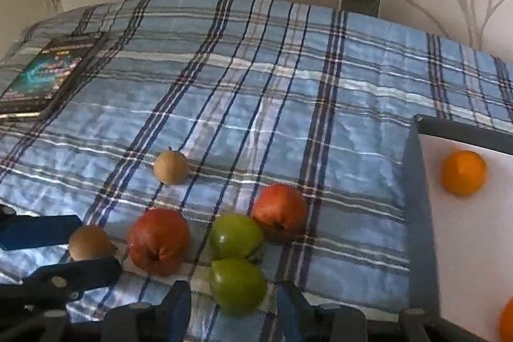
Suppose the camera faces due south. Is the phone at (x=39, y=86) on the east or west side of the green fruit at (x=237, y=283)?
(1) east
(2) west
(1) east
Which would a lidar pulse from the camera bounce back from sooner: the phone or the green fruit at (x=237, y=283)?
(1) the green fruit
(2) the phone
(1) the green fruit
Name the side of the phone where the green fruit at (x=237, y=283) is, left or right.
(1) left
(2) right
(2) right
Flicking between left and right images of a stereo camera here, which would appear to jump more: the green fruit at (x=237, y=283) or the phone?
(1) the green fruit
(2) the phone
(1) the green fruit
Which side of the photo, bottom or top, should a crop start from so that the green fruit at (x=237, y=283) disappears before the phone?
(1) bottom
(2) top
(1) bottom
